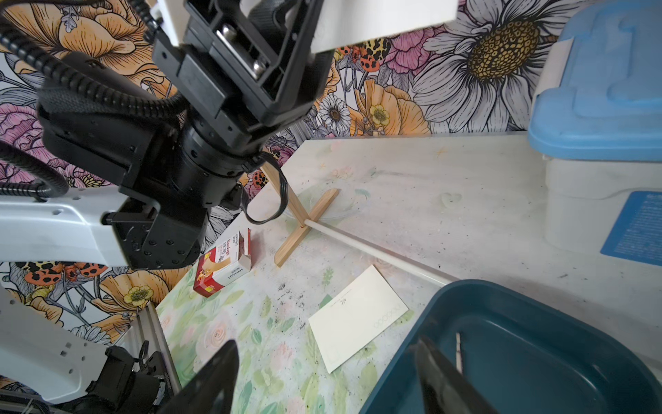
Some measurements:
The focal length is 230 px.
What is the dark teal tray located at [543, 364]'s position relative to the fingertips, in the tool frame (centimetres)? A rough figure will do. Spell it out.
Twenty-three centimetres right, fifteen centimetres down and nine centimetres forward.
